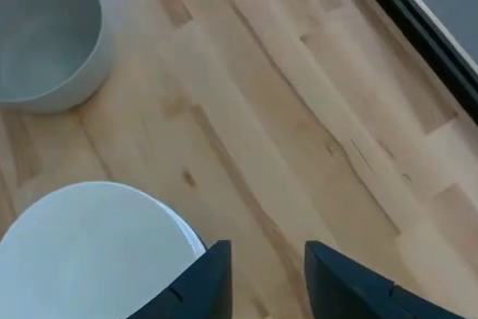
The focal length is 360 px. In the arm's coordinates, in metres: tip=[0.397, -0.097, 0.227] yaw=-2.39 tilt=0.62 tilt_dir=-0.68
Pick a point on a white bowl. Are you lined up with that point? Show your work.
White bowl: pixel (31, 49)
Where the gripper would land, going straight down: (278, 277)
Gap right in the image ≈ -0.280 m
Gap up in the image ≈ 0.255 m
Image right, in the arm's axes = (cos(yaw), sin(yaw)) = (cos(-2.39), sin(-2.39)) = (-0.731, -0.683)
Image up, in the arm's axes = (-sin(yaw), cos(yaw)) = (0.683, -0.731)
Move = gap right * image right + gap up * image up = -0.280 * (-0.731, -0.683) + 0.255 * (0.683, -0.731) = (0.379, 0.005) m
Target = tip + move = (0.397, -0.097) + (0.379, 0.005) = (0.776, -0.092) m
Length of the move = sqrt(0.379^2 + 0.005^2) = 0.379 m
Lined up (within 0.02 m)? 0.379 >= 0.02, so no
